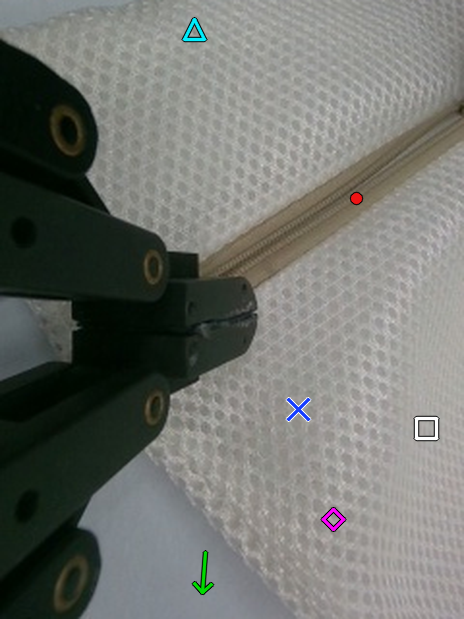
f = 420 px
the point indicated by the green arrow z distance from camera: 0.111m.
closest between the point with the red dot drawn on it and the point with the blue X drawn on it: The point with the blue X drawn on it.
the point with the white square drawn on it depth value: 0.142m.
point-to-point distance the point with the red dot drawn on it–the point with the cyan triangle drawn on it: 0.071m.
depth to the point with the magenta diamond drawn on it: 0.102m.
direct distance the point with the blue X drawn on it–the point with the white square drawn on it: 0.062m.
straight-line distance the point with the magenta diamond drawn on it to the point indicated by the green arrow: 0.040m.
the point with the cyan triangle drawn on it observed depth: 0.108m.
